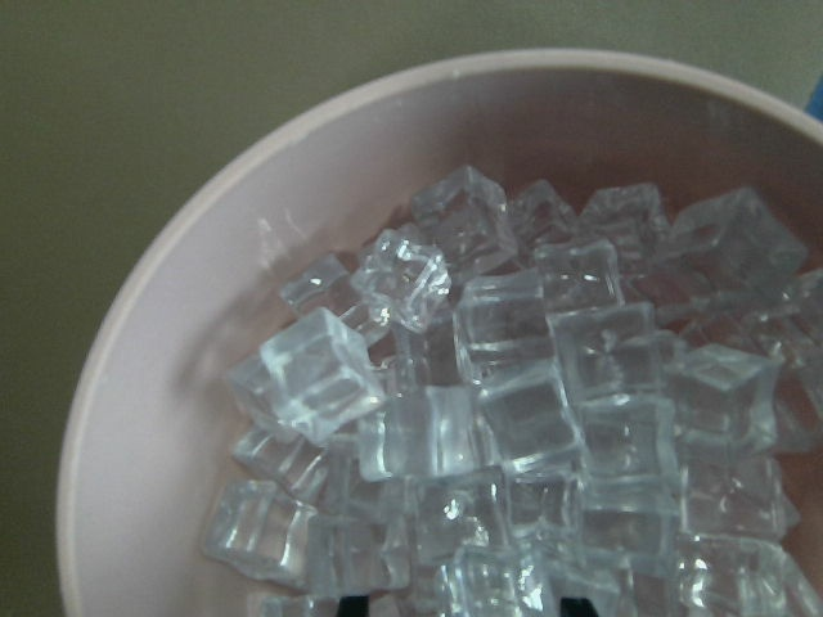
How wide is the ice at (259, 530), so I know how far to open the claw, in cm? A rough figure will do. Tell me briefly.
Edge to edge, the ice at (259, 530) spans 3 cm.

